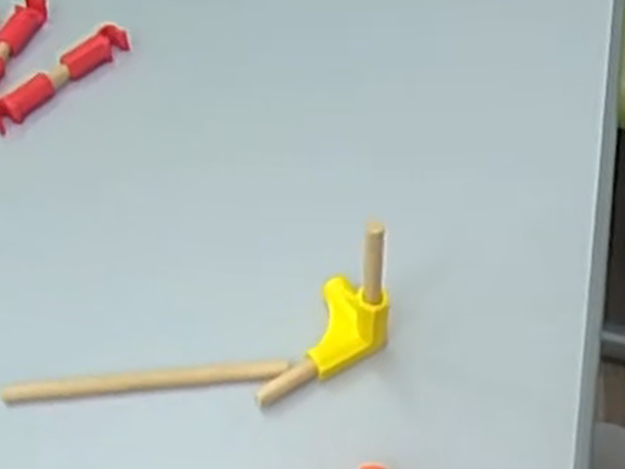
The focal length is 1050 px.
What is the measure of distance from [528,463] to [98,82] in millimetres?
217

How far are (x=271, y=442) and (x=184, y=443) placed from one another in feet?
0.09

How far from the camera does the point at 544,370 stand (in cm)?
32.4

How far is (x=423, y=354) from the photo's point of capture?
32.4 cm

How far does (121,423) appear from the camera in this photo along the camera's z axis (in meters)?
0.31

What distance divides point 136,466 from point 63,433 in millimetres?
26

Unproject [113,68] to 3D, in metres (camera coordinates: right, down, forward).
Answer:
(-0.077, -0.065, 0.410)

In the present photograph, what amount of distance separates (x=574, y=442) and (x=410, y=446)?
4.9cm

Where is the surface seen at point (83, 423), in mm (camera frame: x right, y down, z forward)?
(-69, 57, 314)

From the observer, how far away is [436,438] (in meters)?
0.31

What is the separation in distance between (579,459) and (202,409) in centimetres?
11.2

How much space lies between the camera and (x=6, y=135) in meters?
0.39

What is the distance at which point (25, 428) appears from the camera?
31.2 centimetres

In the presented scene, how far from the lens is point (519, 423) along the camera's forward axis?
1.020ft

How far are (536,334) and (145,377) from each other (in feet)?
0.41

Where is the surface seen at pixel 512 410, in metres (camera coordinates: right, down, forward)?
(0.059, 0.052, 0.313)

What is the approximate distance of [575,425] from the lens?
12.30 inches

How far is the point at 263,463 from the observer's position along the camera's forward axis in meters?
0.30
